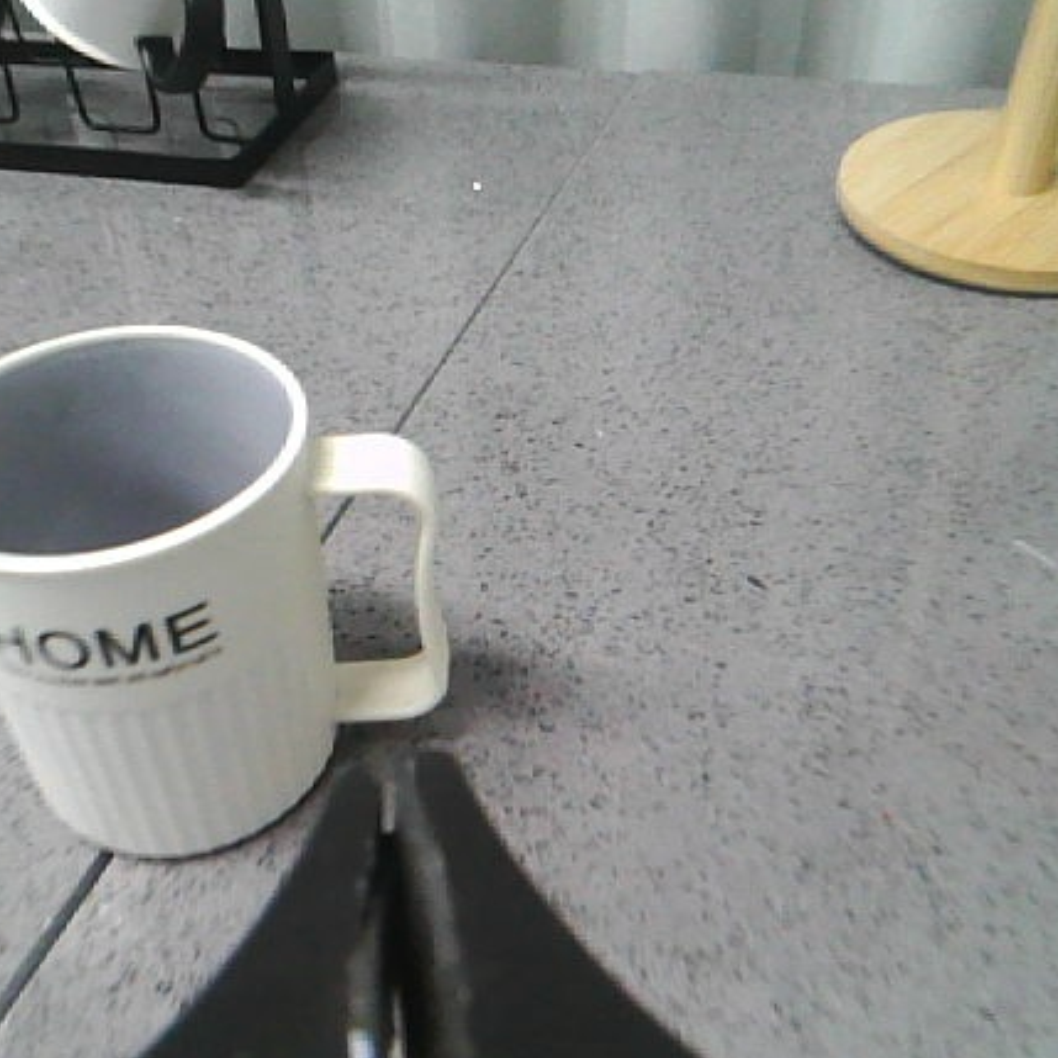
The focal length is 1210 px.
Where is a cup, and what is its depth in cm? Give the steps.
Location: (107, 489)
Edges: (77, 334), (315, 779)
Span in the image = √((315 - 77)² + (779 - 334)²) = 505 px
Real span ≈ 11.4 cm
Depth = focal length × real span / span in the image = 1210 × 11.4 / 505 = 27.3 cm
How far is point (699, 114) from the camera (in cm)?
56.4
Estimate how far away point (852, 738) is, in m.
0.29
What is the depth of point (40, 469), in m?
0.27
